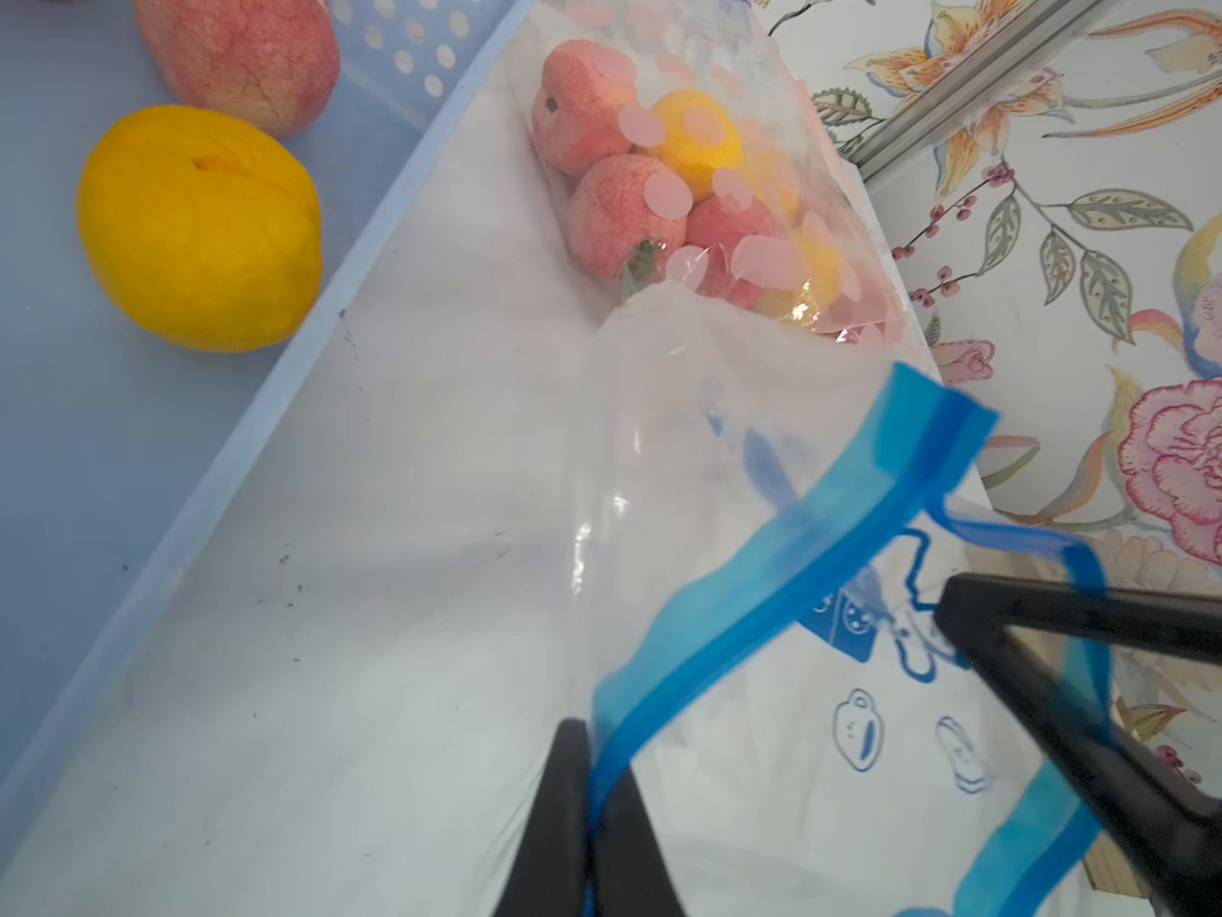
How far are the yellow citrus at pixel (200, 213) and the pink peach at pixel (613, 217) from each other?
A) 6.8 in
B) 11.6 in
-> A
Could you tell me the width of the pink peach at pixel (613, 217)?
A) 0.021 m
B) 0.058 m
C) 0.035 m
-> B
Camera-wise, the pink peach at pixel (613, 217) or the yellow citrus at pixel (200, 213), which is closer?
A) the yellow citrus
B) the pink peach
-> A
